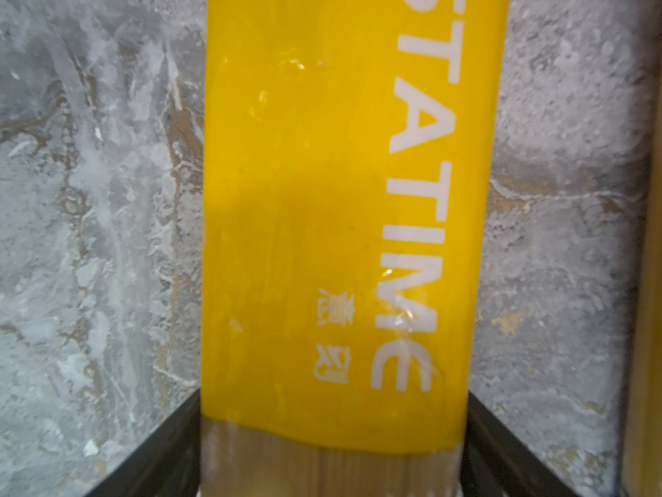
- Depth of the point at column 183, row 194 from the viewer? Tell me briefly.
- In this image, the depth of the point at column 183, row 194 is roughly 10.3cm.
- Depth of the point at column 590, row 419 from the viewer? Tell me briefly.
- In this image, the depth of the point at column 590, row 419 is roughly 9.7cm.
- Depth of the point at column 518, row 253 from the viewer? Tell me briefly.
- In this image, the depth of the point at column 518, row 253 is roughly 9.5cm.
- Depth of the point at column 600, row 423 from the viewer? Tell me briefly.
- In this image, the depth of the point at column 600, row 423 is roughly 9.7cm.
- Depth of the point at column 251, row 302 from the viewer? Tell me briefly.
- In this image, the depth of the point at column 251, row 302 is roughly 7.2cm.
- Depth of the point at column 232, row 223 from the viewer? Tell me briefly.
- In this image, the depth of the point at column 232, row 223 is roughly 7.3cm.
